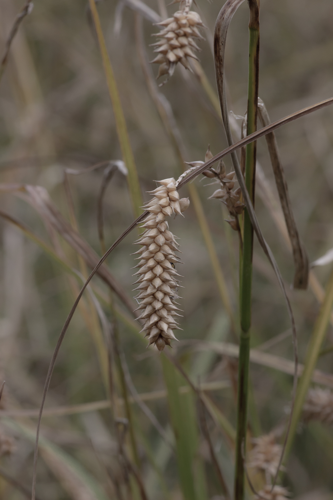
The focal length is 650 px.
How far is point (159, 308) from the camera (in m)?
0.105
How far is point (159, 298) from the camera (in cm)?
10.5
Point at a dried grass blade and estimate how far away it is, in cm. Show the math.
Location: (182, 156)
Opposite edges: (137, 14), (235, 336)
Size in the image = √((235 - 137)² + (336 - 14)²) = 337 px
Actual size ≈ 9.5 cm
Depth = focal length · actual size / size in the image = 650 · 9.5 / 337 = 18.3 cm
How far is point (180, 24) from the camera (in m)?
0.127
